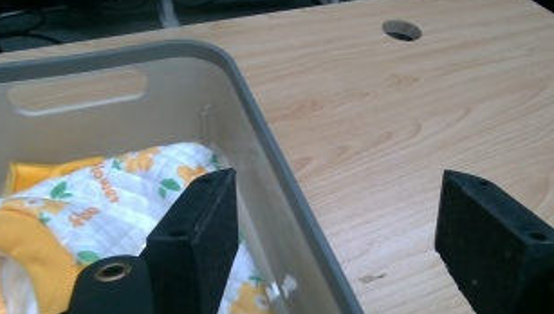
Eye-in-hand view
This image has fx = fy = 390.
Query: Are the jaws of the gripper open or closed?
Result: The jaws of the gripper are open.
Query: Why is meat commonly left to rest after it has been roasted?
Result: Resting allows the juices to redistribute, so that the meat remains moist when it is carved.
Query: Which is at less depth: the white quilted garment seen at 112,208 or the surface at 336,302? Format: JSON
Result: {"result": "surface at 336,302"}
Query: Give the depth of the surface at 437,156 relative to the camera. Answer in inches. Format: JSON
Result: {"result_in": 13.2}
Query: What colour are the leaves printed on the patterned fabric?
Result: Green
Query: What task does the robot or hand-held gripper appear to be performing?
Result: It appears to be picking up or placing fabric items in a plastic bin.
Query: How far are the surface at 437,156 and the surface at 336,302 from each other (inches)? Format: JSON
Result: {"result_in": 8.7}
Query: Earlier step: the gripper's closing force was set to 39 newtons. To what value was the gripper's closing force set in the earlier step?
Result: The gripper's closing force was set to 39 newtons.
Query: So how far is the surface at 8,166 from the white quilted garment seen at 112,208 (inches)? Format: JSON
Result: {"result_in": 3.6}
